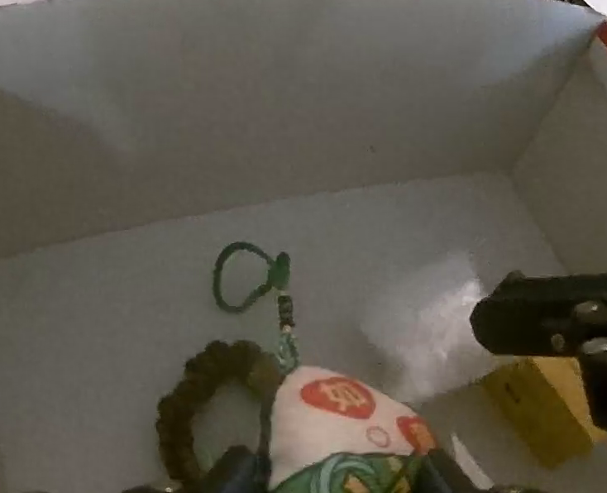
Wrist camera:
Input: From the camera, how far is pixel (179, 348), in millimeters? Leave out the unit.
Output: 212
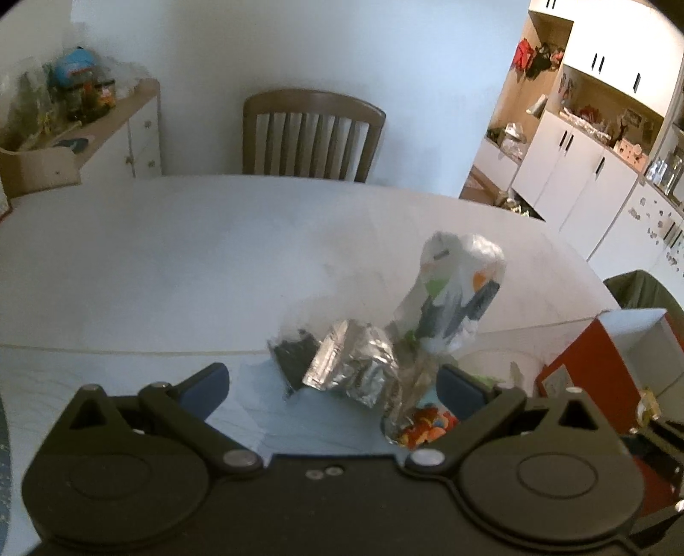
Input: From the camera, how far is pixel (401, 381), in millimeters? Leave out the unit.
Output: 217
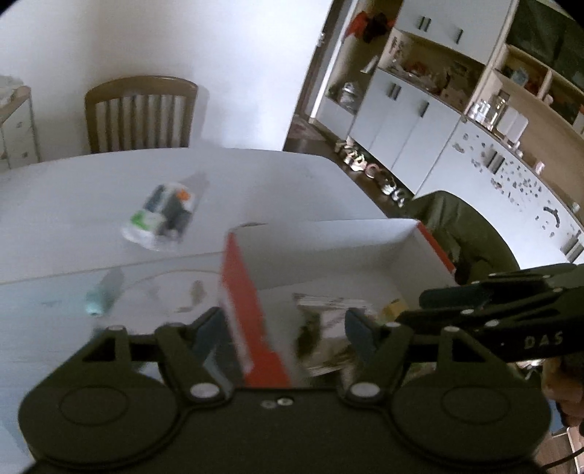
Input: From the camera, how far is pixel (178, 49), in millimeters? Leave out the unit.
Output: 782
